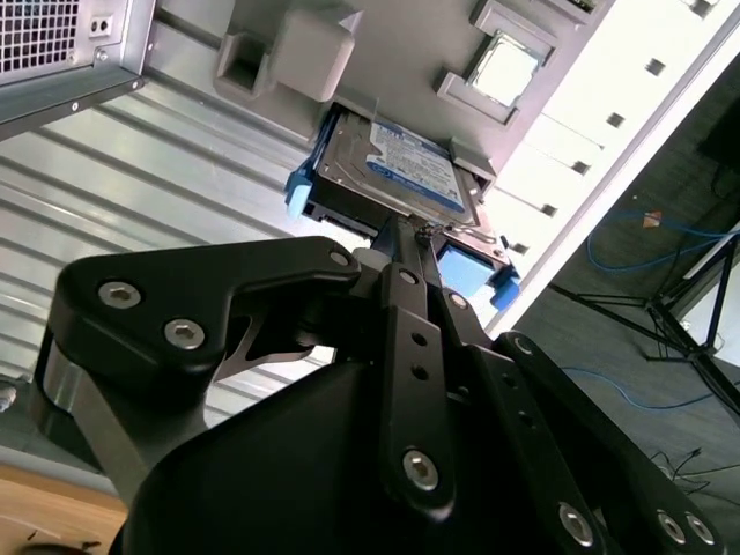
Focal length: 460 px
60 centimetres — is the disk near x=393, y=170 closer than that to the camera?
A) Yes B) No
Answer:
A)
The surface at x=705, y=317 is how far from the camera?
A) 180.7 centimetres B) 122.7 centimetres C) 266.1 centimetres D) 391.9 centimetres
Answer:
B)
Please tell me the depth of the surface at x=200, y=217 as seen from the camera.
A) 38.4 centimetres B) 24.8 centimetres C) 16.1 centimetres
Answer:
A)
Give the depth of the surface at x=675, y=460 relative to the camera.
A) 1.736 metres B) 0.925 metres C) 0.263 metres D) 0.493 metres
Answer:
A)
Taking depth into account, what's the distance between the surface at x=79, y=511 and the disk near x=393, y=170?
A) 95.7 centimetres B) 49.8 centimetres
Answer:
A)
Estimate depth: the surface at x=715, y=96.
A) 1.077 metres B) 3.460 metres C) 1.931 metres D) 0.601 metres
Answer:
A)
